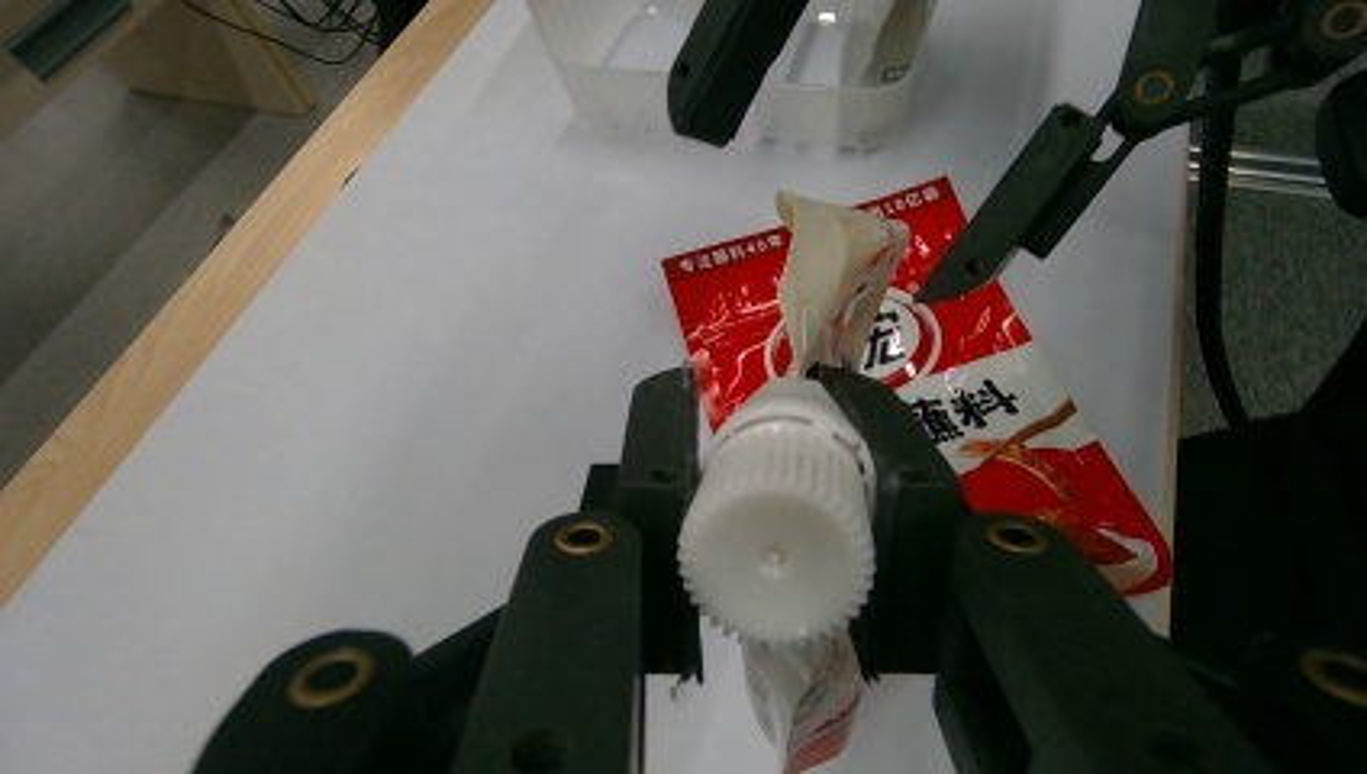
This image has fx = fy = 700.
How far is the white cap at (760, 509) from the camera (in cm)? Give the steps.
Real span: about 1.9 cm
Opposite edges: (691, 509), (868, 509)
Apparent span = 868 - 691 = 177 px
Distance from the camera = focal length * real span / apparent span = 700 * 1.9 / 177 = 7.5 cm
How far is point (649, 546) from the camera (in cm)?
8.0
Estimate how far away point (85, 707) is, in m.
0.312
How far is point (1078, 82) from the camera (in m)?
0.416
